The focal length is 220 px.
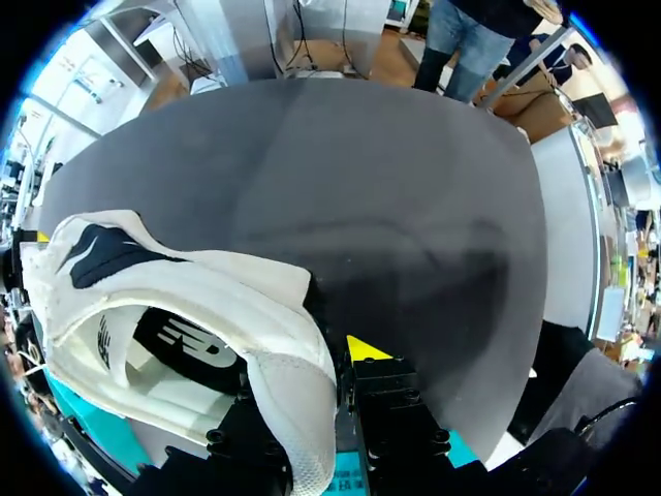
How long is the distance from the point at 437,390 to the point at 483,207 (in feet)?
1.021

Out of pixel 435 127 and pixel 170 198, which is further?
pixel 435 127

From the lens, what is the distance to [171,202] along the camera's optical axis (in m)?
0.265

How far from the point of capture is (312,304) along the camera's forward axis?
0.270m

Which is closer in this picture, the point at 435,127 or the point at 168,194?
the point at 168,194

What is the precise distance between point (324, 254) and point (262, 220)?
9.1 cm

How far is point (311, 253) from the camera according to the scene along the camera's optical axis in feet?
0.897

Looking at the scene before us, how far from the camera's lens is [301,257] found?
0.272m

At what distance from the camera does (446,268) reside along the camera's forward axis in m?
0.282

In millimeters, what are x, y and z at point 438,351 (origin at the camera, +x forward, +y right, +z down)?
(278, 166, 150)

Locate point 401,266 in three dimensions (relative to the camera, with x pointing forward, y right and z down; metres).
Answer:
(0.279, 0.096, 0.017)

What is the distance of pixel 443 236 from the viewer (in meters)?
0.283

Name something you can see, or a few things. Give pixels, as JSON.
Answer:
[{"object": "insole", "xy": [181, 347]}]

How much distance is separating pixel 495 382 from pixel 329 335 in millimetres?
365

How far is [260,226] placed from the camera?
27.1 cm

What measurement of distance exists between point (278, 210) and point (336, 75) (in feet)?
3.042

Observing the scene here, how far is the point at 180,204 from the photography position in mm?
265
